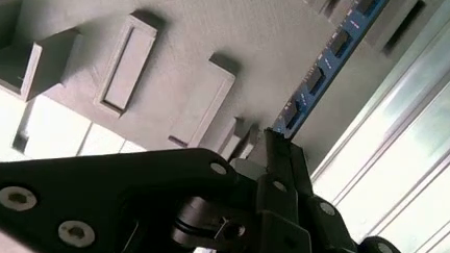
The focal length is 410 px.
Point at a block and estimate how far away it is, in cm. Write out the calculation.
Pixel: (138, 35)
Edge pixels: (111, 56), (143, 69)
Size in the image = sqrt((143 - 111)^2 + (69 - 56)^2) = 35 px
Real size ≈ 1.8 cm
Depth = focal length * real size / size in the image = 410 * 1.8 / 35 = 21.1 cm
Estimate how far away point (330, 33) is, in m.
0.22
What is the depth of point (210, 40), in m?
0.23
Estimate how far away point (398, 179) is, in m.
0.27
